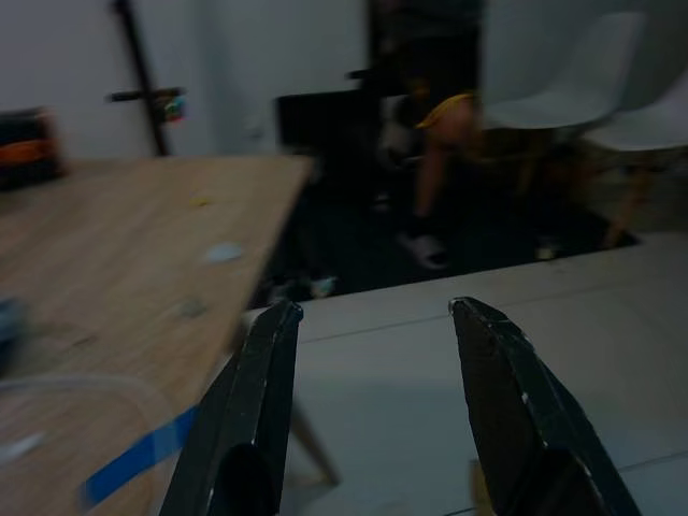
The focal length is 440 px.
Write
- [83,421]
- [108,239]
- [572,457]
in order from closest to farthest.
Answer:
[572,457], [83,421], [108,239]

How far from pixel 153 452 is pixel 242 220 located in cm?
24.7

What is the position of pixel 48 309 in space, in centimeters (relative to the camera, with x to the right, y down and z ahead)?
(-22.8, 3.9, 33.2)

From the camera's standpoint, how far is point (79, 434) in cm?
23.8

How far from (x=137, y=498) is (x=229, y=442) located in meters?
0.187

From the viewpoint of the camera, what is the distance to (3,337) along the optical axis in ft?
0.959

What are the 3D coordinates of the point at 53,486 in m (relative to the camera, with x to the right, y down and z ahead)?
(-0.145, 0.113, 0.215)

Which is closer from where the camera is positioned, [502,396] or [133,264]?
[502,396]

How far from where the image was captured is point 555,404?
71 mm

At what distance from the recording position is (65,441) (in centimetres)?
23.5

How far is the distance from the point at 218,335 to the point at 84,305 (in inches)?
4.72

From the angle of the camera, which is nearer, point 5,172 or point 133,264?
point 133,264

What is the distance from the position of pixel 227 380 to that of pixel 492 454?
0.170 ft

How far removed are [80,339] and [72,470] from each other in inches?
4.18

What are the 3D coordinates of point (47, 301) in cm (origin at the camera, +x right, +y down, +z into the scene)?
(-23.5, 3.4, 34.1)

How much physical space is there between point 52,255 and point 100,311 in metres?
0.126

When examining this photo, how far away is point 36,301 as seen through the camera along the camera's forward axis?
0.341 metres

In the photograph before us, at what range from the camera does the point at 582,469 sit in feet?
0.205

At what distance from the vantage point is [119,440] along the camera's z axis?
0.767 feet

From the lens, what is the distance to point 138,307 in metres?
0.329

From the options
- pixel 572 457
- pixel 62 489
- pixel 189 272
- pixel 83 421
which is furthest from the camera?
pixel 189 272

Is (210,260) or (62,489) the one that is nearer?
(62,489)

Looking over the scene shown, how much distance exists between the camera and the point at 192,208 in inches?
18.34
